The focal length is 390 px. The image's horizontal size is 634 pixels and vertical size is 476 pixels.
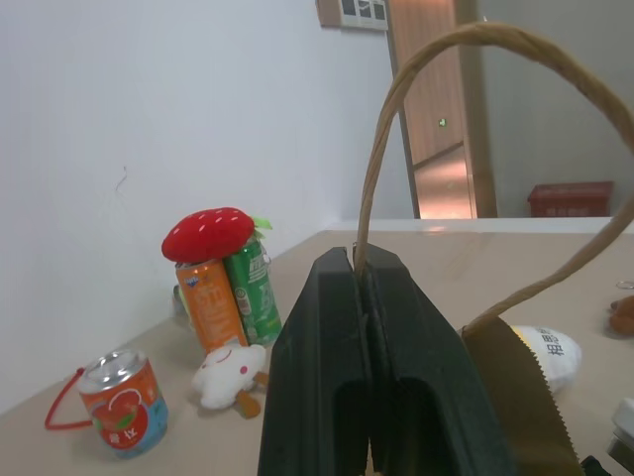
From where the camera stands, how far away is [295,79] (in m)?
0.888

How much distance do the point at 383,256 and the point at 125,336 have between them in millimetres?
626

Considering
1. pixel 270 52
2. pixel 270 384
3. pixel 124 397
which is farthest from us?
pixel 270 52

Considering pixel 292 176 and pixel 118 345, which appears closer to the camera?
pixel 118 345

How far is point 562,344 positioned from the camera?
12.85 inches

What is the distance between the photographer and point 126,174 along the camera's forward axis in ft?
2.032

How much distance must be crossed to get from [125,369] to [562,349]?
399 millimetres

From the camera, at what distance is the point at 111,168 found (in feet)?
1.978

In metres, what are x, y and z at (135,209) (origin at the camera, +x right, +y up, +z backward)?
(-0.292, 0.047, -0.626)

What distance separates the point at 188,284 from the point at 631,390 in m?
0.439

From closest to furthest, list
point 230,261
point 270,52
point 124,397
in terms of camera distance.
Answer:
point 124,397, point 230,261, point 270,52

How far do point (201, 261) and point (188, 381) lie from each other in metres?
0.151

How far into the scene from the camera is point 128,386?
36.8 cm

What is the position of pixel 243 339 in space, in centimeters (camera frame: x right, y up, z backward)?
(-9.2, -12.6, -48.8)

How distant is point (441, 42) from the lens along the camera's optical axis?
0.065 metres

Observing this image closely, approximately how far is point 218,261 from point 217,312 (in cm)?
6.2

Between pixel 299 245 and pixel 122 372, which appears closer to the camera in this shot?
pixel 122 372

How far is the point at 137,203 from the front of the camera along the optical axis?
630 millimetres

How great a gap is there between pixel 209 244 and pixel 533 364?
415 mm

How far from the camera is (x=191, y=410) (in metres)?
0.423

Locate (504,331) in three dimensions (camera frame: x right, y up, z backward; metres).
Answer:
(0.038, -0.019, -0.079)

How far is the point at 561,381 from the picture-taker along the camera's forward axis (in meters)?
0.322

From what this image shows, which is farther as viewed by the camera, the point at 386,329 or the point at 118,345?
the point at 118,345
